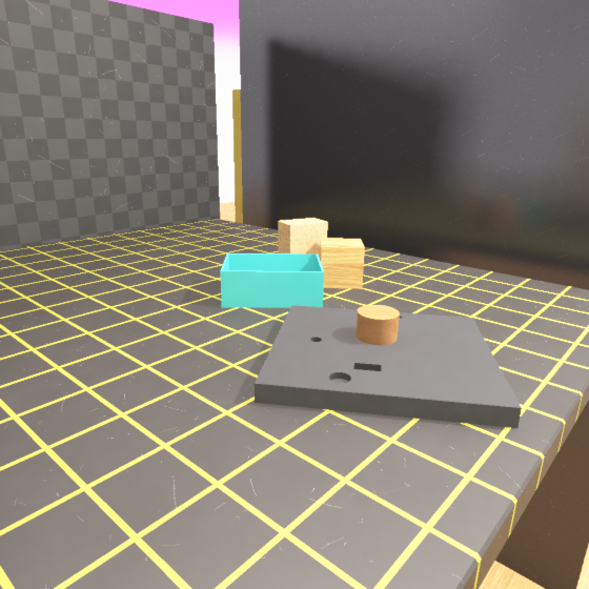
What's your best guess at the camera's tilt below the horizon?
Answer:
19°
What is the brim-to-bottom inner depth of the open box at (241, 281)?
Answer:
1.7 inches
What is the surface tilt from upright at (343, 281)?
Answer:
0°
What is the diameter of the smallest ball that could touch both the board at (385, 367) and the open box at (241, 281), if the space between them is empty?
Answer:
1.6 inches
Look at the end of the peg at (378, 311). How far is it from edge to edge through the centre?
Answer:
1.6 inches
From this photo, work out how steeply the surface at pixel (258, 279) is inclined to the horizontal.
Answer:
90°
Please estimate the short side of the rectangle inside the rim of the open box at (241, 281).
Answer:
3.4 inches
